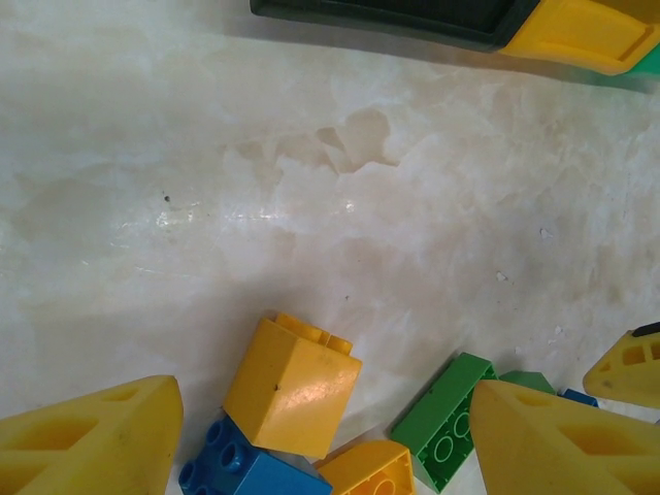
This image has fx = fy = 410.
When shrinking the frame from the left edge only, which survives the crop longest, the green brick seen at [434, 428] or the yellow brick seen at [294, 382]? -> The green brick.
To spot the green brick seen at [434, 428] near the end of an edge-to-edge sweep of the photo, should the sweep begin at the right or left edge? -> Left.
If you spun the picture half a turn, which of the blue brick seen at [230, 466] or the yellow brick seen at [294, 382] would sit higher in the frame? -> The blue brick.
If the camera were level and pointing due south, would the blue brick seen at [230, 466] be toward the west or east? -> East.
